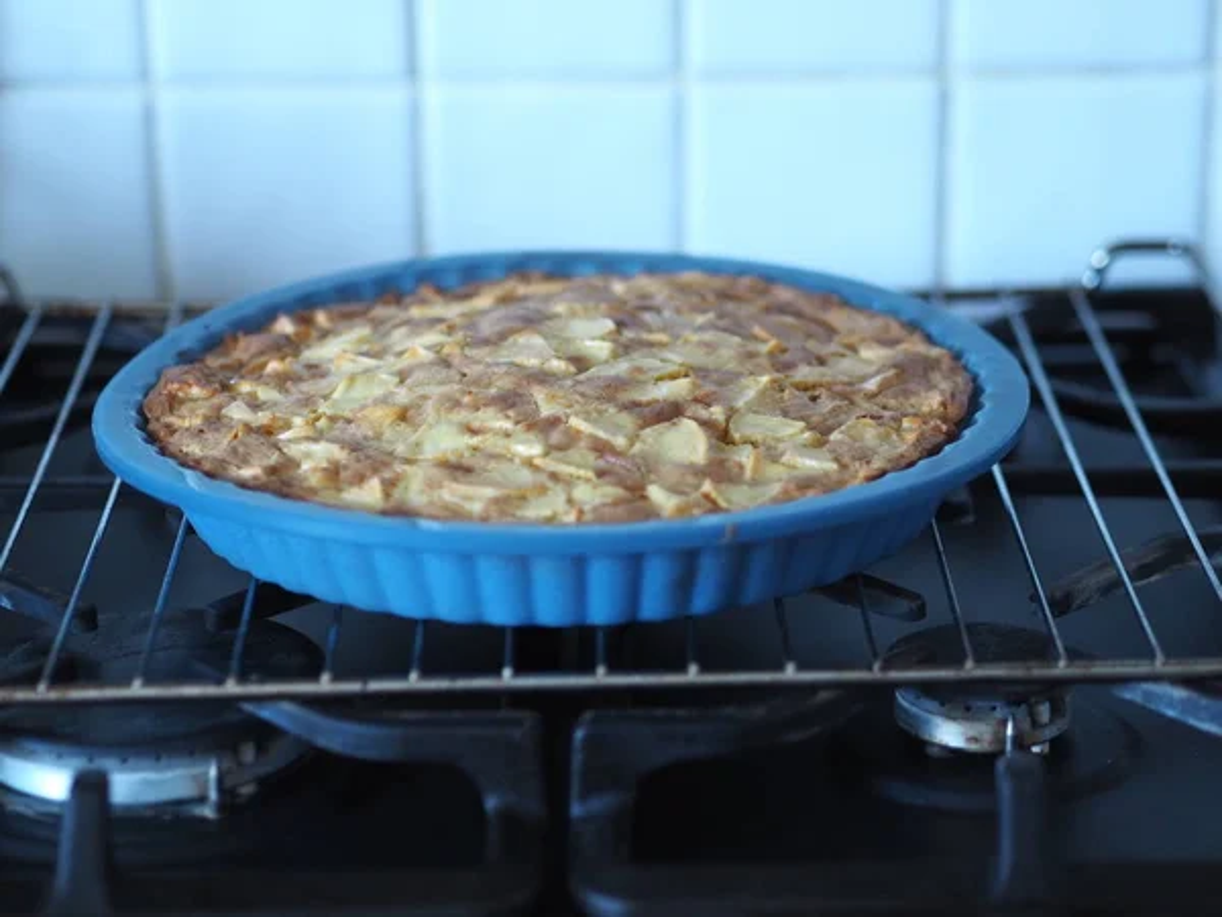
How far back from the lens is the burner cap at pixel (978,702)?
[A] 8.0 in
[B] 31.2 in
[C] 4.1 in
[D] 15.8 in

B

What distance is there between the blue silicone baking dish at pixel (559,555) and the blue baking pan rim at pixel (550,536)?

0.3 in

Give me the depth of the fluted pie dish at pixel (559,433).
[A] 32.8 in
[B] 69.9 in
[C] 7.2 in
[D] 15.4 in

A

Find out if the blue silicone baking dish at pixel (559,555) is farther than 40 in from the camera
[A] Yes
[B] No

B

